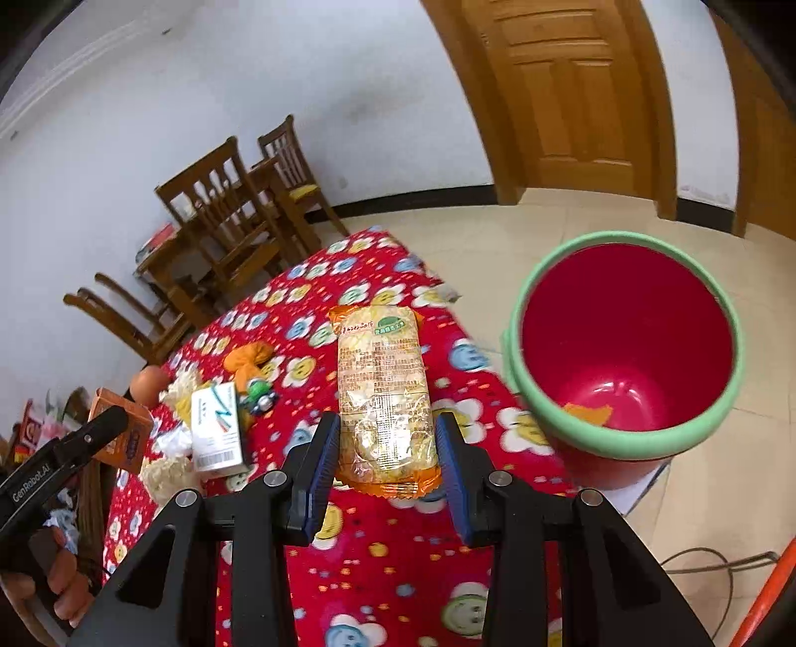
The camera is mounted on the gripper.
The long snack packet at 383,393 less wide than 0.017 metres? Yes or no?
no

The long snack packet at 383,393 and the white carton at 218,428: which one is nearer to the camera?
the long snack packet

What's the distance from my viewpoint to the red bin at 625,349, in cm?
34.8 centimetres

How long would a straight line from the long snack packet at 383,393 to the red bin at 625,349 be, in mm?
405 millimetres

